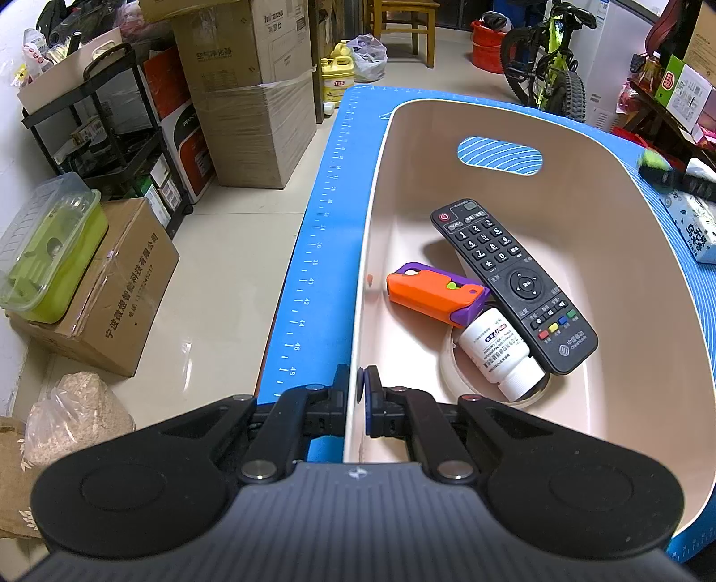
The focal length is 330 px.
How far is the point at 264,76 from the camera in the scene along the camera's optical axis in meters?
0.710

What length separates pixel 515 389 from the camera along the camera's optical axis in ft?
0.657

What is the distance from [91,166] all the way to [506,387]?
3.453ft

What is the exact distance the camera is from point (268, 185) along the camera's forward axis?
102.6 cm

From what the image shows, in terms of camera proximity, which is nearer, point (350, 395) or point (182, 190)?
point (350, 395)

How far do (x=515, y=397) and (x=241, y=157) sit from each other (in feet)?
3.322

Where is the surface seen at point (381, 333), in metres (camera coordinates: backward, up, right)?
(-0.246, -0.029, 0.017)

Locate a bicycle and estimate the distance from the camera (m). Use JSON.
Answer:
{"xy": [551, 54], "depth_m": 0.726}

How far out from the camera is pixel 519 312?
214mm

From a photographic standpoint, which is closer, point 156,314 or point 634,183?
point 634,183

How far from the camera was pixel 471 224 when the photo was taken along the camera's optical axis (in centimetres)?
26.1

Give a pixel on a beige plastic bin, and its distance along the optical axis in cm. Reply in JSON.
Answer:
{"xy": [591, 287], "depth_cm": 24.8}

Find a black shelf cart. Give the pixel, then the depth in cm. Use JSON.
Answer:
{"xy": [143, 157], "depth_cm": 71.1}

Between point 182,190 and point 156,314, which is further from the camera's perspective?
point 182,190

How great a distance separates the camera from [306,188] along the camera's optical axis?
1.035 metres

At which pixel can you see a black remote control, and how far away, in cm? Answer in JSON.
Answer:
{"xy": [515, 282], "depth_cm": 22.6}

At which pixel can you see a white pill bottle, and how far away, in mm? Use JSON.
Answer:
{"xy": [501, 354], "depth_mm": 205}

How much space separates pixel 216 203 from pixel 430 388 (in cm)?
101.0

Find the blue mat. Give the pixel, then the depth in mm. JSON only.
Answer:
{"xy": [322, 215], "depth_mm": 323}

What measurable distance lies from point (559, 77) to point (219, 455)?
1.064 meters

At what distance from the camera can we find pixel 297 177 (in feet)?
3.490

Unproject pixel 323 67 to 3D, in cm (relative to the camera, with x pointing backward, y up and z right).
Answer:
(-117.9, 96.0, -14.8)

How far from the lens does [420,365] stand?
0.238 meters
